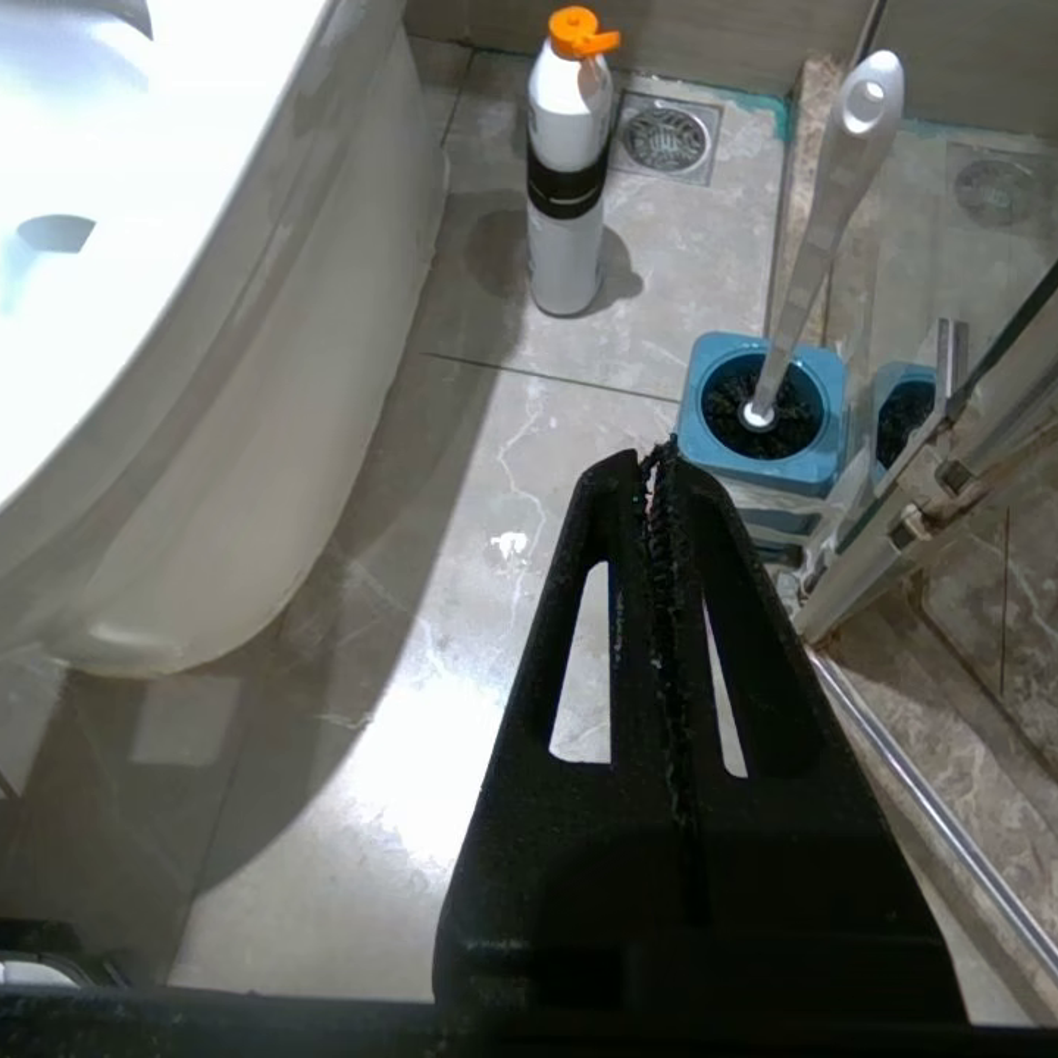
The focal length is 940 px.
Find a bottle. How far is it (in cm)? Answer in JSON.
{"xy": [570, 83], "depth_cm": 60.3}
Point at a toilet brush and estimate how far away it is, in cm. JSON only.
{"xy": [760, 413], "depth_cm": 60.0}
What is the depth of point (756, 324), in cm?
82.2
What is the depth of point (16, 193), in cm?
57.3
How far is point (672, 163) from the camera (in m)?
0.882
